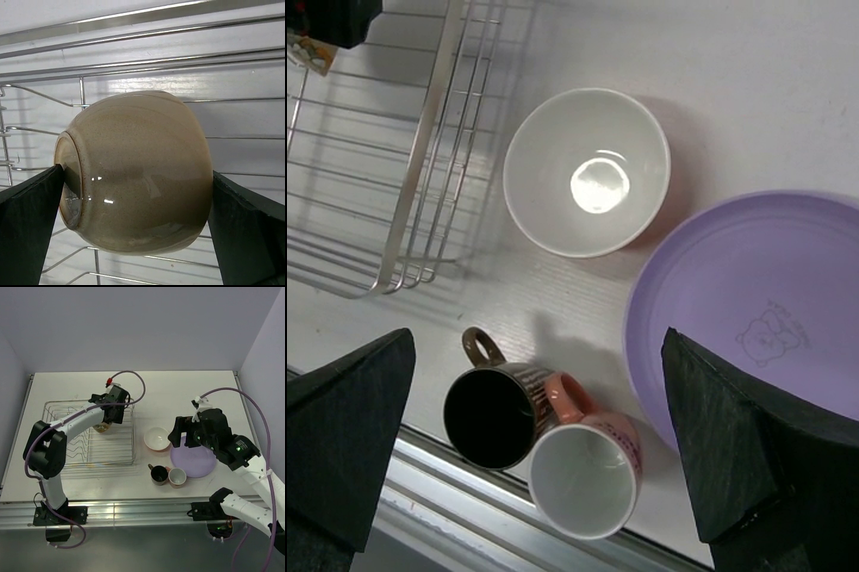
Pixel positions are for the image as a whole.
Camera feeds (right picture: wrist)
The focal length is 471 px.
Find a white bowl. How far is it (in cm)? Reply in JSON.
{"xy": [588, 170], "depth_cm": 37.3}
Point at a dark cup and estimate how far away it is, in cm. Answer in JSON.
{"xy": [489, 417], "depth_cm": 34.2}
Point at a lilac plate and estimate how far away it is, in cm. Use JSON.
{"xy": [782, 310], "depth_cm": 32.3}
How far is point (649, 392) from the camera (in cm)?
34.1
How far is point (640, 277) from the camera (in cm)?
33.4
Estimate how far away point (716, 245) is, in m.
0.334
